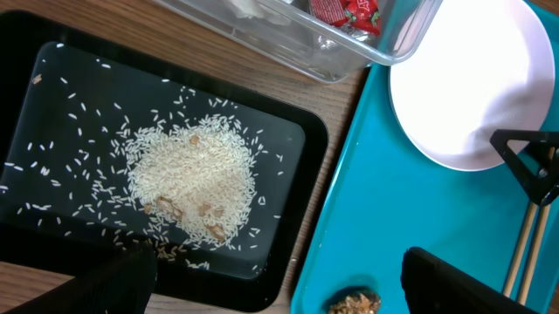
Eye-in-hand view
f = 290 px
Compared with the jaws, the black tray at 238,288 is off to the left.
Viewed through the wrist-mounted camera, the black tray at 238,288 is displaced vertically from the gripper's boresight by 164 mm down.
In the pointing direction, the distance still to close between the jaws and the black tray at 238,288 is 121 mm.
